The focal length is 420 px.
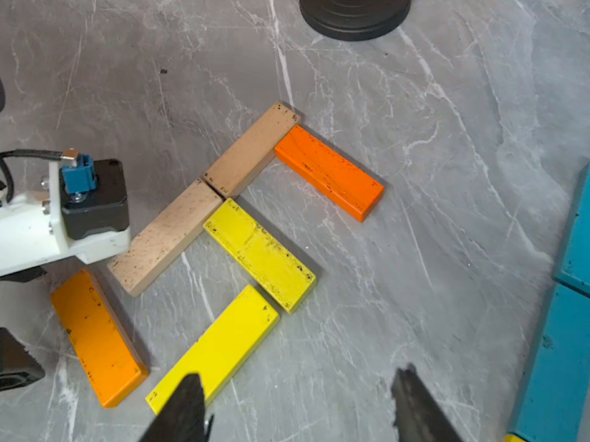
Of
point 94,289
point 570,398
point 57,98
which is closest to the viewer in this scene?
point 570,398

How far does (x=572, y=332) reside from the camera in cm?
26.6

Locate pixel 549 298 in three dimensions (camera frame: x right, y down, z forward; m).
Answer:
(0.164, 0.044, 0.277)

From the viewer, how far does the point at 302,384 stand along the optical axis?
0.287 meters

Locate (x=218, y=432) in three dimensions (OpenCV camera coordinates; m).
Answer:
(-0.047, 0.120, 0.282)

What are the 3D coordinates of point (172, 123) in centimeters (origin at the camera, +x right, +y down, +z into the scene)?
(-11.3, -8.6, 38.0)

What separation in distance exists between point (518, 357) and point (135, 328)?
25.8 cm

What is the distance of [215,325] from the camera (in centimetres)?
29.3

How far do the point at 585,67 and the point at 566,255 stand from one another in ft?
0.597

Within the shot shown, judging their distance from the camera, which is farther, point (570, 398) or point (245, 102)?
point (245, 102)

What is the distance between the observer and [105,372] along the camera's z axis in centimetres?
29.0

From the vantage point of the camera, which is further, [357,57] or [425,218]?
[357,57]

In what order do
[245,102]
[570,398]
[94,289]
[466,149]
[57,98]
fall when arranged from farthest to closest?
[57,98] > [245,102] > [466,149] > [94,289] > [570,398]

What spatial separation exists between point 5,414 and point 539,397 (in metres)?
0.336

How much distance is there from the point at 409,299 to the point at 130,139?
0.269 meters

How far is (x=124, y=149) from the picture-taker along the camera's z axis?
14.71 inches

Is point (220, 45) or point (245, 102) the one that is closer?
point (245, 102)

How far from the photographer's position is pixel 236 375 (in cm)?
29.4

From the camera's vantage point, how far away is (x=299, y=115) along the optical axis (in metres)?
0.368

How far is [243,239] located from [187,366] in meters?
0.084

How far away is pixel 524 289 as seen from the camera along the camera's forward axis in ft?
0.961

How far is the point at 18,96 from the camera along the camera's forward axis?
41.3 cm

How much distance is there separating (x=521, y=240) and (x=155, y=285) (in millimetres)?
269
